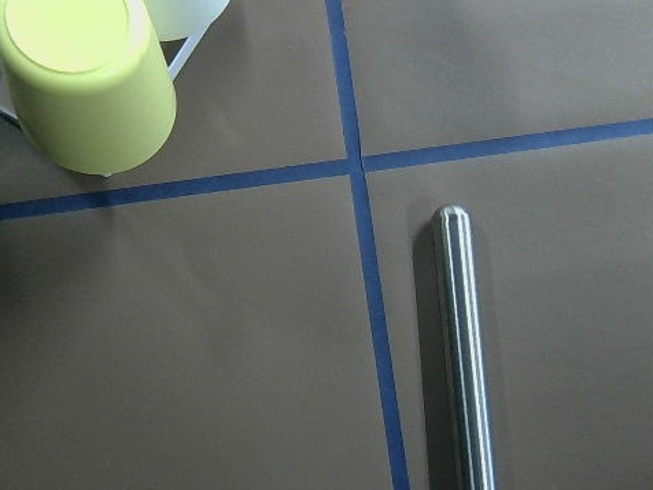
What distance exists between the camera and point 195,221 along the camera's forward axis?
1.286 ft

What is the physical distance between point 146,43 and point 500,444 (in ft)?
0.974

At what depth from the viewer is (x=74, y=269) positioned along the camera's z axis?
0.388m

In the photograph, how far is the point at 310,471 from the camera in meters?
0.380

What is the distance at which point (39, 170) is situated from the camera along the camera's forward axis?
15.46 inches

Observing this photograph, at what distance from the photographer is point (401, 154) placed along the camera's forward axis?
0.398 metres

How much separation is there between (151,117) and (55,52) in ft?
0.184

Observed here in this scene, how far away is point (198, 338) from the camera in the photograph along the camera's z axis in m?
0.386

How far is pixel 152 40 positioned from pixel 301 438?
0.240 meters

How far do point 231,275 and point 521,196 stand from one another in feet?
0.609

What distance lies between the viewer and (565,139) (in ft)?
1.311

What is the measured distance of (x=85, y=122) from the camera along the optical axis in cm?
26.3

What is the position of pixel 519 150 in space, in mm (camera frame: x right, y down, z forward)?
(120, -59, 399)

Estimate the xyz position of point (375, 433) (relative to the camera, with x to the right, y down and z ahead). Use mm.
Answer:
(29, 114, 383)

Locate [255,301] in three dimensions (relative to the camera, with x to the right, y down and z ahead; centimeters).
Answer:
(-4.3, 3.4, 38.8)

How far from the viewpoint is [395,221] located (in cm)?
39.4

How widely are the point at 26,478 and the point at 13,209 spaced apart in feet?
0.531

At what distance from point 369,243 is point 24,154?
0.218 m
